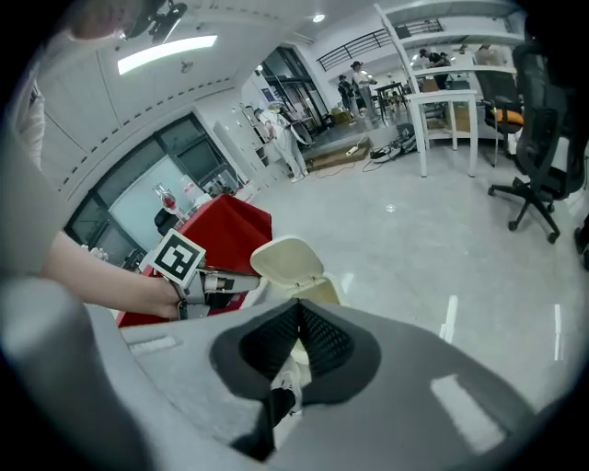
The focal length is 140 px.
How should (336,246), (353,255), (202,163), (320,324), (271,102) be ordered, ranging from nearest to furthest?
(320,324), (353,255), (336,246), (202,163), (271,102)

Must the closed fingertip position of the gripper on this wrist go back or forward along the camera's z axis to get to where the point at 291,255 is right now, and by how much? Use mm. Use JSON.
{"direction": "forward", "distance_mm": 283}

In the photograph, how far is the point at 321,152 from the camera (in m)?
2.69

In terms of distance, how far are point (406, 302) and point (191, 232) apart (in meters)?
0.94

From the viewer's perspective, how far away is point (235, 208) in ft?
1.28

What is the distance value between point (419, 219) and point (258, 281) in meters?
1.13

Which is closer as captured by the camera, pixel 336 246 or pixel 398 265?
pixel 398 265

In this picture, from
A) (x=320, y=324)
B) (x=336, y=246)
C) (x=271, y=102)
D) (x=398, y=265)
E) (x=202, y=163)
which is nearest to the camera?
(x=320, y=324)

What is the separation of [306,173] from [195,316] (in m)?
2.80

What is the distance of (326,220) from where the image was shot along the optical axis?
1.36 m

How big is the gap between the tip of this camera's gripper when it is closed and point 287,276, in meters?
0.38

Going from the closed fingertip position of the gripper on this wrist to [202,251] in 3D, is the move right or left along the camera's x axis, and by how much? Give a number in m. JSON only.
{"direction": "left", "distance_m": 0.143}

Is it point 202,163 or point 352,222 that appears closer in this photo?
point 352,222

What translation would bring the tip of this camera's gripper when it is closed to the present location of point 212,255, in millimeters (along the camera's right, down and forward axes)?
(-230, 12, 239)

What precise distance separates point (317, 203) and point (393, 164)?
112.7cm

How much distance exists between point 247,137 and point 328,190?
2.08 m

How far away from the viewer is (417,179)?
42.80 inches

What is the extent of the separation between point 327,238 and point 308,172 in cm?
199.1

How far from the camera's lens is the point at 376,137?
6.640ft

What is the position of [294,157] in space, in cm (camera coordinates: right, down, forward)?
(-6.6, -139.3, 244.8)

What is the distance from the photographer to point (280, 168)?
3.08 m

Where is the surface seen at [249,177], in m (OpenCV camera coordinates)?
(-1.079, -1.214, 2.893)

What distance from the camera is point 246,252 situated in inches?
15.74

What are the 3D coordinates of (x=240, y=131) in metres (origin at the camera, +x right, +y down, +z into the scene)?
(-1.148, -2.001, 2.304)

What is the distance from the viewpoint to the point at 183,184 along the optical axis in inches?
73.76

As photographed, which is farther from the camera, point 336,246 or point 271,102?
point 271,102

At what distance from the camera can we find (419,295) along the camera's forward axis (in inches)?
21.49
